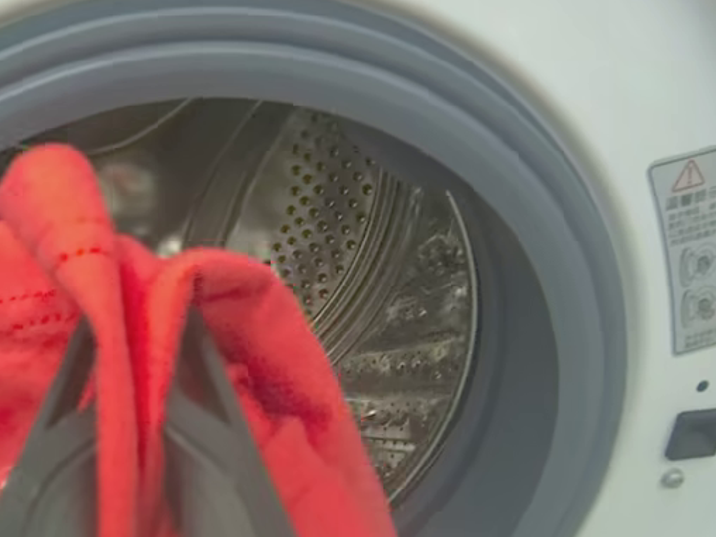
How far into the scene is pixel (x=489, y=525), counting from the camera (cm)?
~33.7 centimeters.

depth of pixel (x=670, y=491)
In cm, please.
~34.0 centimeters.

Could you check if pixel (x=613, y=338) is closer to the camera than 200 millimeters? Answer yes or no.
No.

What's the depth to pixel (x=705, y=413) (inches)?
~12.8 inches.

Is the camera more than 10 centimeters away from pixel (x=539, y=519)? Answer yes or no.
Yes.

